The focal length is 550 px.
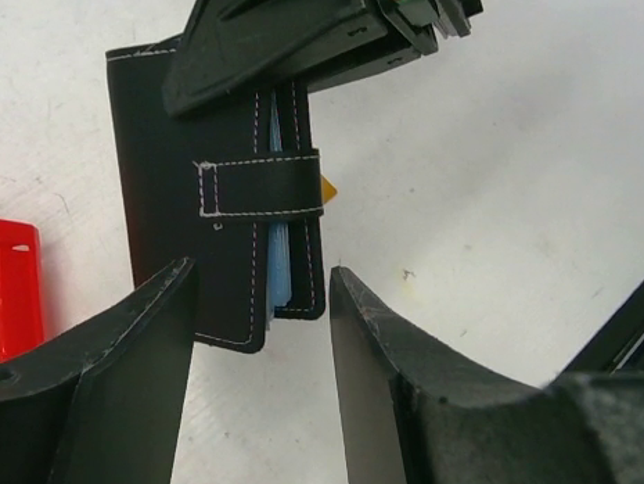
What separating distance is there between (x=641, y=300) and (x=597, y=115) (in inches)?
5.56

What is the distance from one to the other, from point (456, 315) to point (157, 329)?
10.97 inches

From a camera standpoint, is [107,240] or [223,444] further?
[107,240]

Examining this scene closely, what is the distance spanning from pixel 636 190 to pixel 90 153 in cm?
38.6

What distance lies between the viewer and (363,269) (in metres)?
0.358

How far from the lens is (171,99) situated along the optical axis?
17.3 centimetres

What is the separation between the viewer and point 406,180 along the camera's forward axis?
0.383 m

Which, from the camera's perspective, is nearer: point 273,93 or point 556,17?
point 273,93

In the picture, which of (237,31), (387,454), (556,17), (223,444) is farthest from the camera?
(556,17)

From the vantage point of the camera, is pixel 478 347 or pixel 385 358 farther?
pixel 478 347

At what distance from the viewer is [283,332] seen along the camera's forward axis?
1.109ft

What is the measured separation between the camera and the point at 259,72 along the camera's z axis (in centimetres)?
15.6

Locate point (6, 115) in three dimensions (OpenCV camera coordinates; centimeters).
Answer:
(-22.4, -8.9, 36.4)

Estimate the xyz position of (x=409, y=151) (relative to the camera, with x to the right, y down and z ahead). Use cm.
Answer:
(6.2, -6.4, 39.1)

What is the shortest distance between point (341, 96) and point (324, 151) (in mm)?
49

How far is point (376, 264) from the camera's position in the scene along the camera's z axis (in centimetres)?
36.0

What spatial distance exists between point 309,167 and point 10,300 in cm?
20.8

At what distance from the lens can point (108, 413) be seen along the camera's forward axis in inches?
3.07

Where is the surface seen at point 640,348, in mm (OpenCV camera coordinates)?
(202, 67, 364)

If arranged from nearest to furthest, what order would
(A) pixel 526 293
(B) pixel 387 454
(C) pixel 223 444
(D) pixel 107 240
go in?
(B) pixel 387 454, (C) pixel 223 444, (D) pixel 107 240, (A) pixel 526 293

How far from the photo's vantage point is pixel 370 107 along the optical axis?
40.0 cm

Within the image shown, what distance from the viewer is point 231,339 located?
0.571ft
